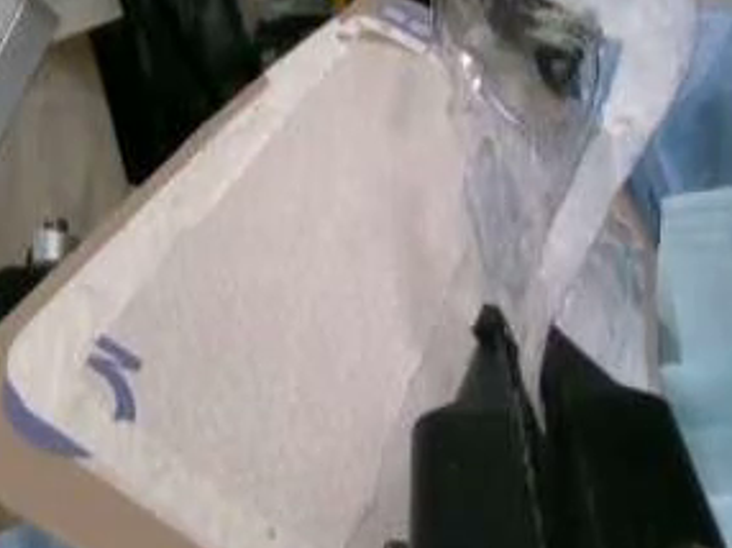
1. From where the camera sits, does the point at <83, 149> lie nearer than the point at <400, 121>? Answer yes or no.
no
2. how far past the point at <124, 528> is the point at <367, 88>, depth-wise
approximately 2.4 in
3. Are the camera and the point at <602, 88> separated by more than 10 in? Answer yes or no.
no
4. Depth of the point at <533, 160> from the viewer?
approximately 5.8 in
5. Depth reading at the point at <566, 26>?
approximately 5.5 in
